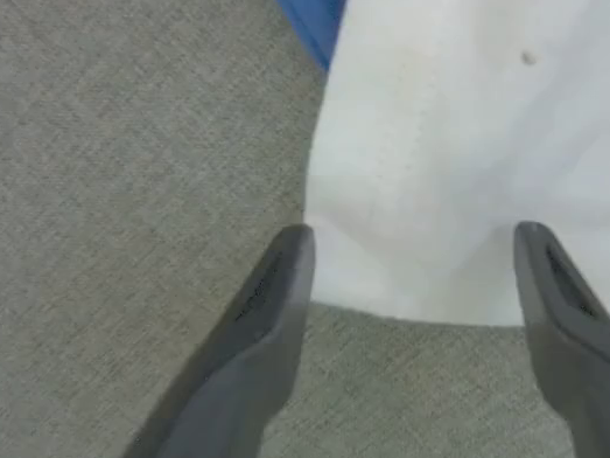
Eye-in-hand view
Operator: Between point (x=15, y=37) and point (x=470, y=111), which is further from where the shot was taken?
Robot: point (x=15, y=37)
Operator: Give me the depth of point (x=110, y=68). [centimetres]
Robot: 13.2
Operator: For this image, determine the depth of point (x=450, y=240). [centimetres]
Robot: 11.5
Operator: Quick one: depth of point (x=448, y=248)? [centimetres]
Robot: 11.5
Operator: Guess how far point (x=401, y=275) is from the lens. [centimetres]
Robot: 11.8
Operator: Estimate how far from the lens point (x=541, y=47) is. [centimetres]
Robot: 10.1
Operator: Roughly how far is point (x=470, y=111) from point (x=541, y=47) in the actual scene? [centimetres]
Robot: 1.8
